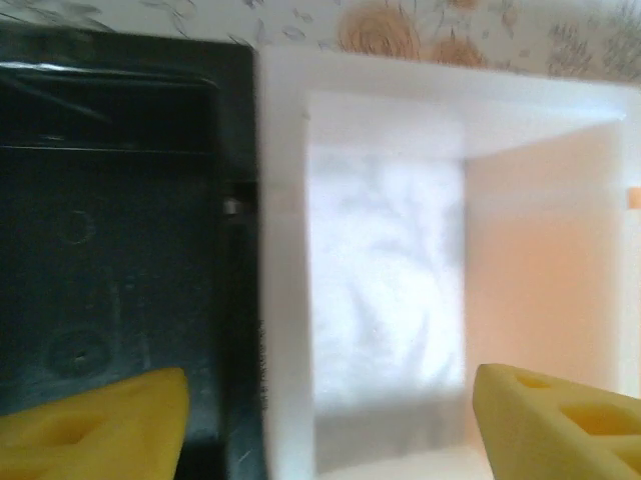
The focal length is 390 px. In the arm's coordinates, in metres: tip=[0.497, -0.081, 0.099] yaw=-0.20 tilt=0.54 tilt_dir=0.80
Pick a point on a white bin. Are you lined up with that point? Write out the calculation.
White bin: pixel (537, 154)
Spot straight below the gripper: (273, 320)
Offset right in the image: about 0.094 m
Offset up in the image: about 0.066 m
Image right, in the arm's axes = (cos(yaw), sin(yaw)) = (cos(-0.20), sin(-0.20)) = (0.980, -0.199)
Image up, in the arm's axes = (-sin(yaw), cos(yaw)) = (0.199, 0.980)
Move = offset right * image right + offset up * image up = 0.094 * (0.980, -0.199) + 0.066 * (0.199, 0.980) = (0.105, 0.046) m
Target = tip + move = (0.497, -0.081) + (0.105, 0.046) = (0.602, -0.035) m
Length of the move = sqrt(0.105^2 + 0.046^2) = 0.115 m
Lined up (within 0.02 m)? 0.115 >= 0.02, so no
